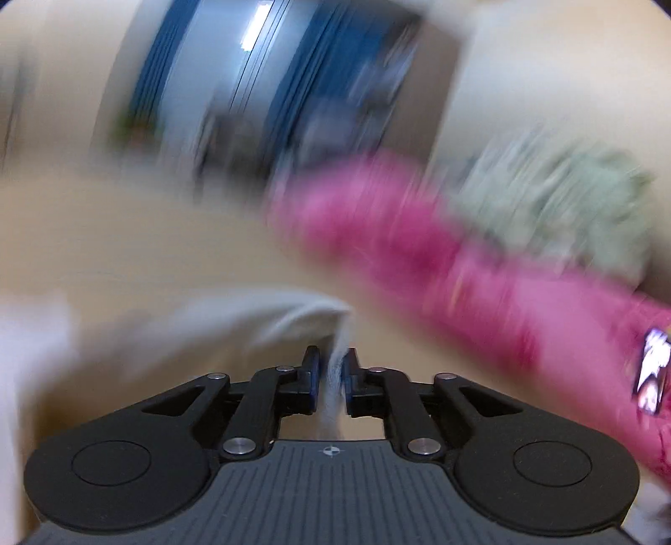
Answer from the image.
the spot at pixel (311, 178) depth (m)	2.00
the spot at pixel (429, 316) depth value (m)	0.67
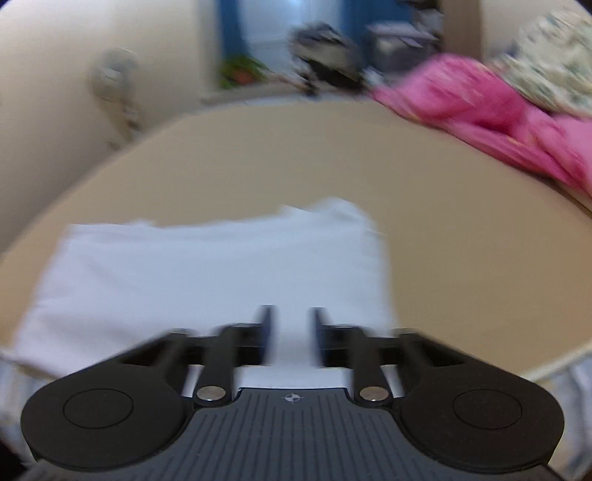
the spot at pixel (386, 103) depth (m)	1.28
the spot at pixel (387, 105) depth value (m)	1.25
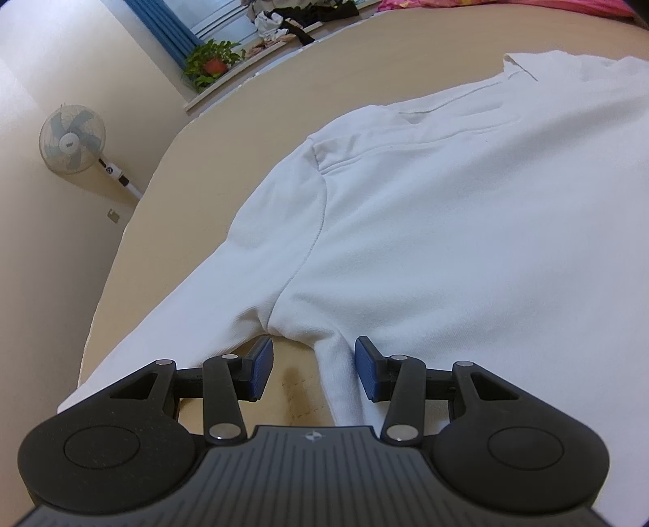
the spot at pixel (189, 154) depth (m)	0.73
the spot at pixel (258, 40) depth value (m)	1.68
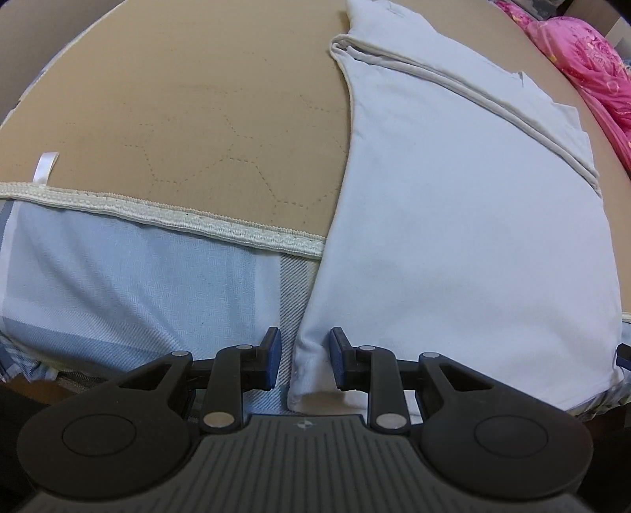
the spot at pixel (349, 422) depth (m)	0.06
the spot at pixel (360, 105) depth value (m)	0.25
